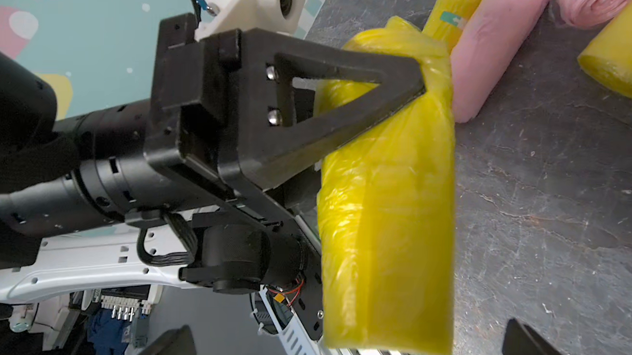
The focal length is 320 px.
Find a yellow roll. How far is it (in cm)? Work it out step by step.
Pixel: (388, 216)
Endpoints: (322, 186), (454, 187)
Span in pixels = sqrt((454 - 322)^2 + (187 - 186)^2) = 132 px
True span ≈ 5.2 cm
Distance from the camera = focal length * true span / span in pixels = 320 * 5.2 / 132 = 12.6 cm
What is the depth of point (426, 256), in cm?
11.3
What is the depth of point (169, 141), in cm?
11.1
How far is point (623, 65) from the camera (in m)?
0.23
